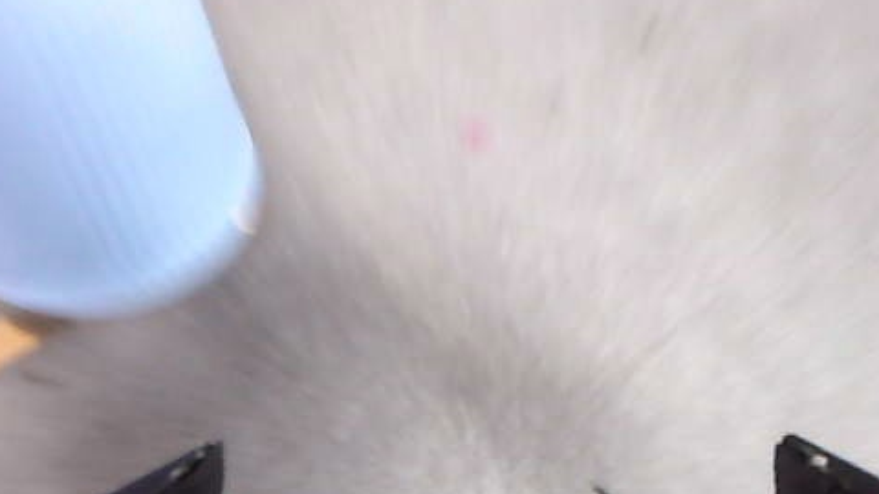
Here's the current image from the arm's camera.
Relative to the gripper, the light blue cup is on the left.
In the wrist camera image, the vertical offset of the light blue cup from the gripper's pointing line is 0.04 metres up.
